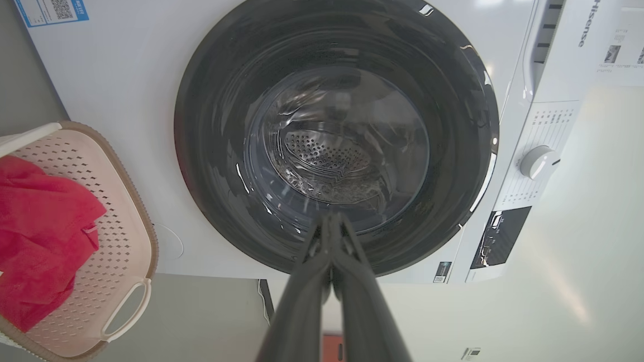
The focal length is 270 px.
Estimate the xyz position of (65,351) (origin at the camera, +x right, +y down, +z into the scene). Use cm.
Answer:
(-35.7, 23.6, 36.6)

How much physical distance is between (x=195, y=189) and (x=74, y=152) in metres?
0.167

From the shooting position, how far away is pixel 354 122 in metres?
0.429

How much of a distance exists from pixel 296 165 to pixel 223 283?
78.3 centimetres

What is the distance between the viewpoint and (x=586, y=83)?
344mm

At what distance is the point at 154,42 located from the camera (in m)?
0.377

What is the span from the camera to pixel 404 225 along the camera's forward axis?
1.533 feet

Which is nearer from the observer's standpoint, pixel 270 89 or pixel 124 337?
pixel 270 89

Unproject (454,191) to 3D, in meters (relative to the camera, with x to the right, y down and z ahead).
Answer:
(0.207, 0.017, 0.415)

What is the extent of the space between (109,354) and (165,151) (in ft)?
1.511

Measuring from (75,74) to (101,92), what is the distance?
0.046 m

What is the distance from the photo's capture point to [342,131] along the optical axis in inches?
17.48

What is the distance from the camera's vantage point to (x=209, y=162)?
43.1 centimetres

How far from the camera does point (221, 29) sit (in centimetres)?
33.5

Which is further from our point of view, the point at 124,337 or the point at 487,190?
the point at 124,337

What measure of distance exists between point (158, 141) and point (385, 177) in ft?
1.261

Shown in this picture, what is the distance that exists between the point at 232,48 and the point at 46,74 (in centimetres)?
34.3

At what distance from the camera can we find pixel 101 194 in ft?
1.422

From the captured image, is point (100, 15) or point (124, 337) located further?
point (124, 337)

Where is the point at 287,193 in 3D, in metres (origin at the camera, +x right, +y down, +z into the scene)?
(-0.063, 0.023, 0.505)

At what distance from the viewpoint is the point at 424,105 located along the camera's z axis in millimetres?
371
